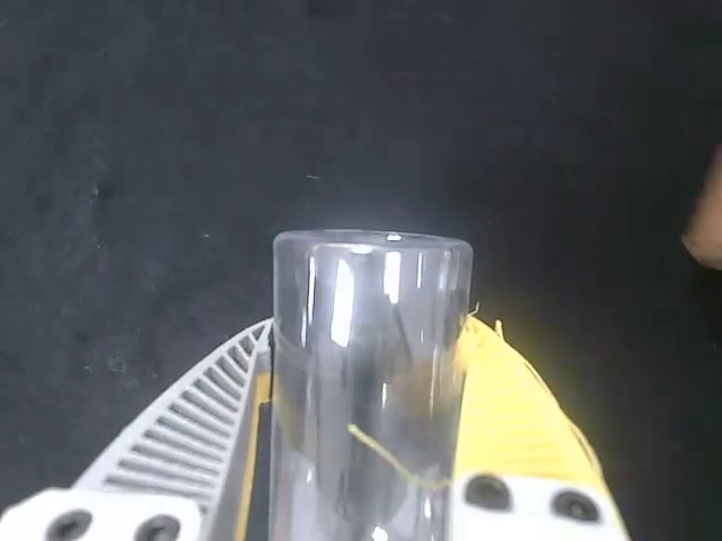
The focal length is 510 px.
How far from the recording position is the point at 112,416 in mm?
216

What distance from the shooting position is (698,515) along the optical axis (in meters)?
0.202

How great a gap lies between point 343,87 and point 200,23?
2.28 inches

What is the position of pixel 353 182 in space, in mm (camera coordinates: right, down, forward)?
(3, -31, 194)

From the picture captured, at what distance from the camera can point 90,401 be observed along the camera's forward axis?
8.47 inches

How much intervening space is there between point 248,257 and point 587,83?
14.0 cm

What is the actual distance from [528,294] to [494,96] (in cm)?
7.5

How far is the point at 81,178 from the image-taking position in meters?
0.201

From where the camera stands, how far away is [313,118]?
0.191 metres

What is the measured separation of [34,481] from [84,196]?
0.128 metres

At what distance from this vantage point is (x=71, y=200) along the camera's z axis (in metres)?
0.203

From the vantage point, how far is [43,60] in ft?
0.640

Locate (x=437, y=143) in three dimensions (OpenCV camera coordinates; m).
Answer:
(0.034, -0.044, 0.190)

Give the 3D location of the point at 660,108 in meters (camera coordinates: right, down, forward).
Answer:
(0.112, -0.055, 0.182)

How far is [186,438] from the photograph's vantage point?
0.091 meters

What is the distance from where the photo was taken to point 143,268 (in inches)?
8.07

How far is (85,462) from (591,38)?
261 mm

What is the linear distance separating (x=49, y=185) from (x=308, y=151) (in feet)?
0.341
